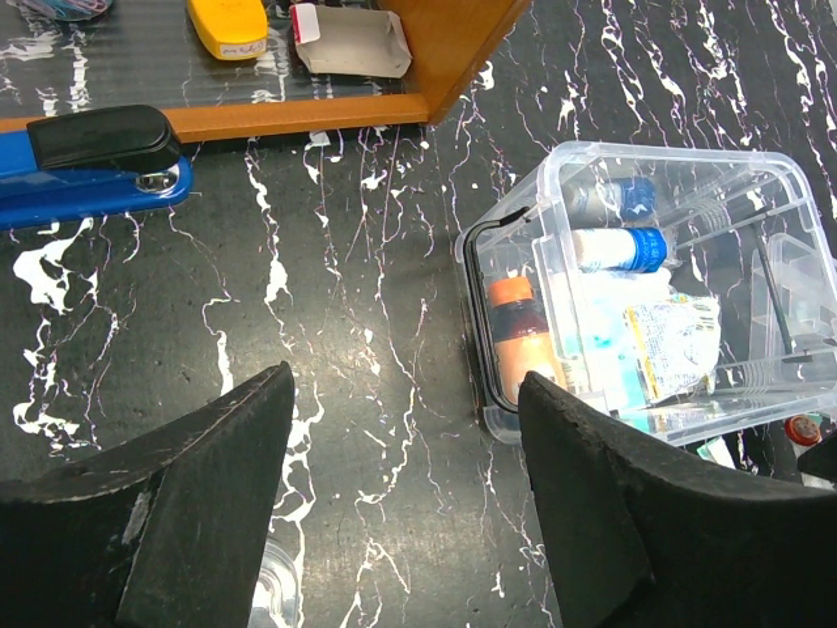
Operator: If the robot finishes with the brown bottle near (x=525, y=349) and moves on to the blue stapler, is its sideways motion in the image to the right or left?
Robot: left
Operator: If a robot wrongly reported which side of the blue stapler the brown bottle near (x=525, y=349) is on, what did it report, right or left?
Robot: left
